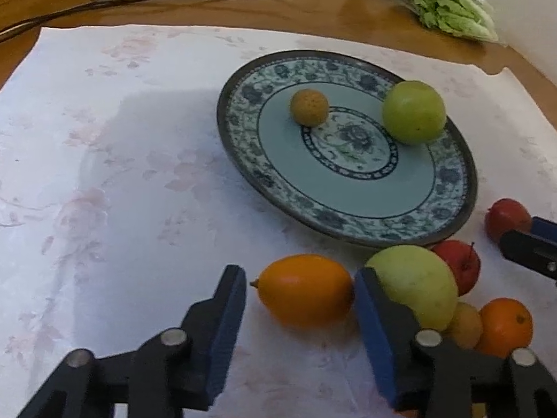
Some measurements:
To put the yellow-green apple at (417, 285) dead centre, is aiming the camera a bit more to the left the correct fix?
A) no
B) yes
A) no
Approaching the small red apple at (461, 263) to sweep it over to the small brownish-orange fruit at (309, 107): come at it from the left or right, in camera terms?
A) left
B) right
B) right
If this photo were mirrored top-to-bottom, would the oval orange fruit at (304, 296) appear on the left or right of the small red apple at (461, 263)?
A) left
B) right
A) left
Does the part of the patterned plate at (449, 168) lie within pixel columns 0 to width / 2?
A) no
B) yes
A) no
